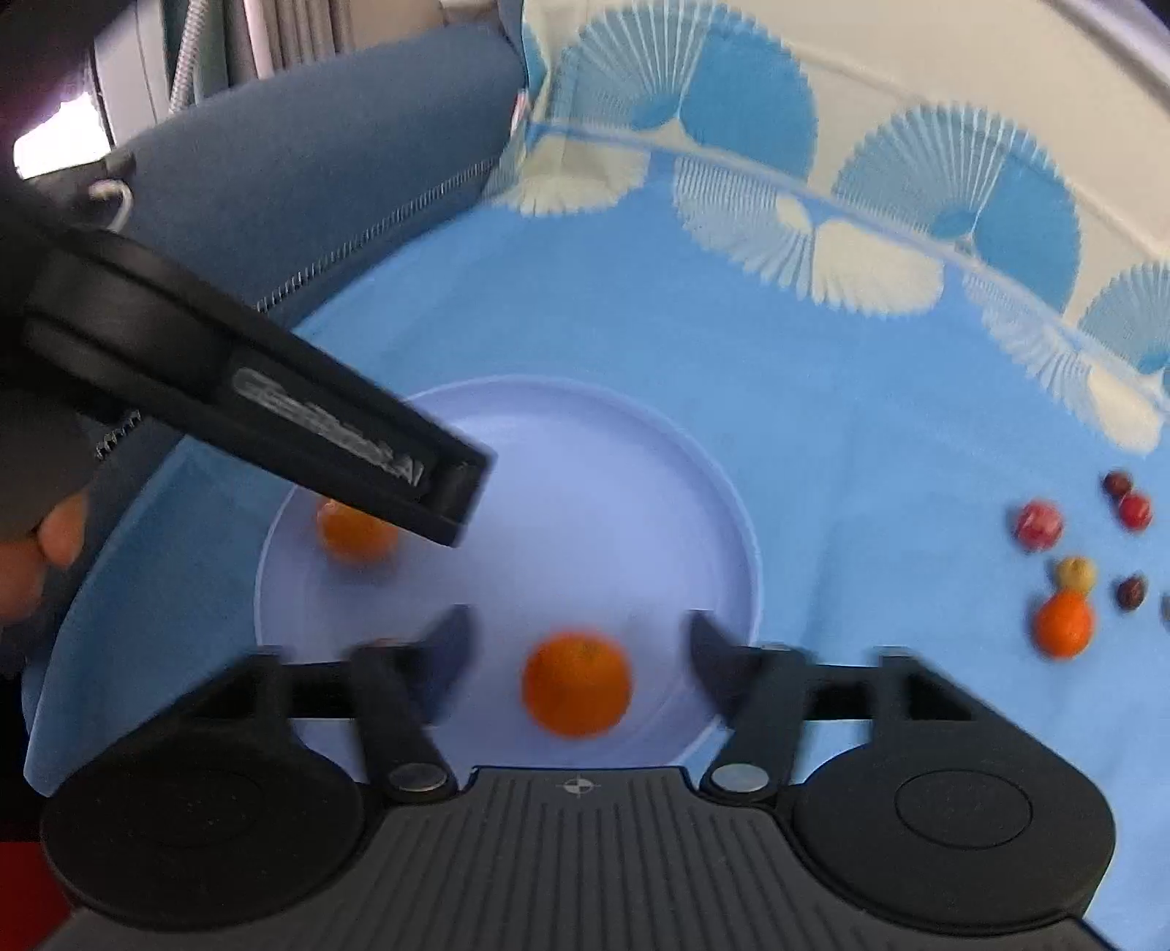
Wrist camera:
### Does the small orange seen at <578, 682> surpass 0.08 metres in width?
no

